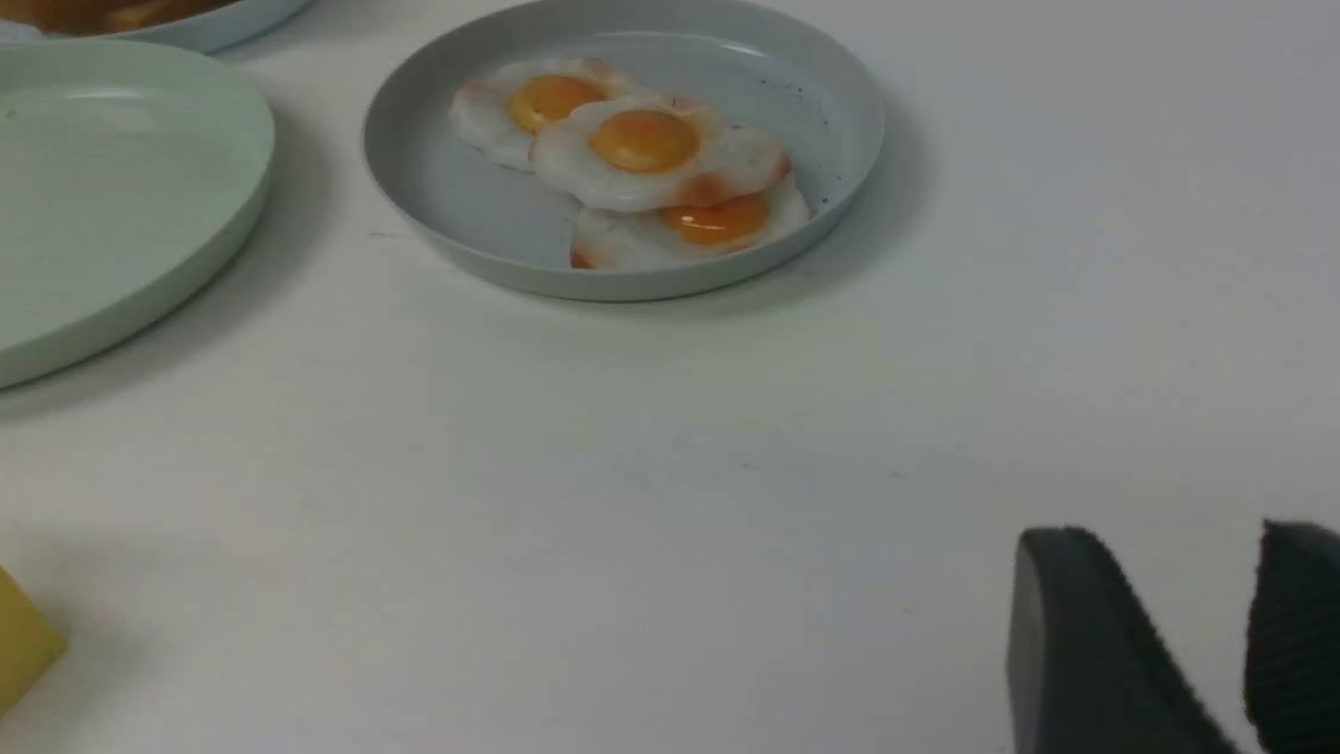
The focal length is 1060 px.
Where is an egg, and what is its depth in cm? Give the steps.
Position in the image: (647, 142)
Edge pixels: (531, 162), (776, 141)
Size in the image = √((776 − 531)² + (162 − 141)²) = 246 px
Physical size ≈ 8.8 cm
Depth = focal length × physical size / size in the image = 1060 × 8.8 / 246 = 37.9 cm
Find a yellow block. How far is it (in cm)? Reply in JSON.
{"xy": [5, 641], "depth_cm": 23.7}
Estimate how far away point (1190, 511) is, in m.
0.286
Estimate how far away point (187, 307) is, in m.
0.342
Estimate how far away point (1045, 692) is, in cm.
8.6
